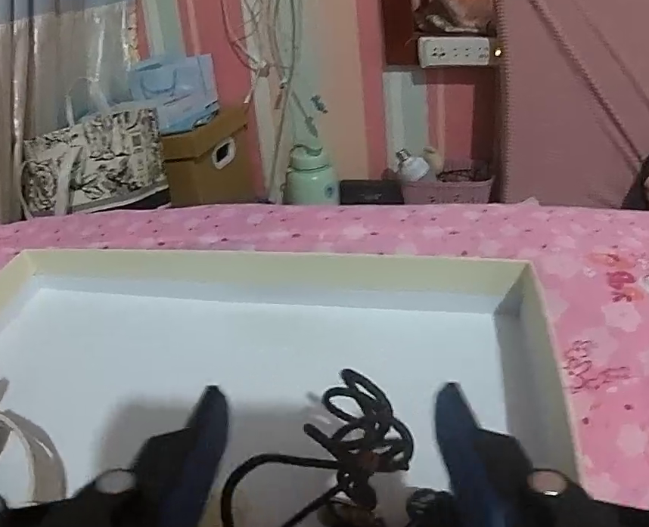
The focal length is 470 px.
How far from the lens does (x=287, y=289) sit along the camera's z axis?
255 mm

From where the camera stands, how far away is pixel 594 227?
29.3 cm

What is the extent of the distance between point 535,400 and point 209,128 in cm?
80.1

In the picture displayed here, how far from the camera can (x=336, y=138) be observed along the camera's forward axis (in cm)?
101.0

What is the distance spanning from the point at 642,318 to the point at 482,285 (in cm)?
9.2

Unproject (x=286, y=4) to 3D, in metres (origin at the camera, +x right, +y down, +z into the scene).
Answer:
(-0.081, -0.542, 0.872)

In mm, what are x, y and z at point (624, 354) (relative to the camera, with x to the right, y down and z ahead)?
(143, 43, 187)

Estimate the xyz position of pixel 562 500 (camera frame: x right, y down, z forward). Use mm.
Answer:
(41, 41, 66)

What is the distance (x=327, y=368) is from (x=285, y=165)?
2.919 ft

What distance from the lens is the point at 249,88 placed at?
3.218 ft

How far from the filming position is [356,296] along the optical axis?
249 mm

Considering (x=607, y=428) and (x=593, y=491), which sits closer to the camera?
(x=593, y=491)

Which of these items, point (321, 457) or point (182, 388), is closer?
point (321, 457)

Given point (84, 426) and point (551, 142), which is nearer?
point (84, 426)

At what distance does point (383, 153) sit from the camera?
1012 mm

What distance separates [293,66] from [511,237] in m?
0.788

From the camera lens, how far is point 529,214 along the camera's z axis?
318mm

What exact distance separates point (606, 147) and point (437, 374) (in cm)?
80.7

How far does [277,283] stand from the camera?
25.5 cm

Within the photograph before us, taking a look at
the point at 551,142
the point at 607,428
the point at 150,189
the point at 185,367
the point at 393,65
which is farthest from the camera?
the point at 393,65

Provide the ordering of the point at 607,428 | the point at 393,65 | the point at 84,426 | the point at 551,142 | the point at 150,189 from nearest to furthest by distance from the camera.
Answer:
the point at 607,428 → the point at 84,426 → the point at 150,189 → the point at 551,142 → the point at 393,65

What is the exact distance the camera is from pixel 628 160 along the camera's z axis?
777 mm

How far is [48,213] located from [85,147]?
0.404 feet
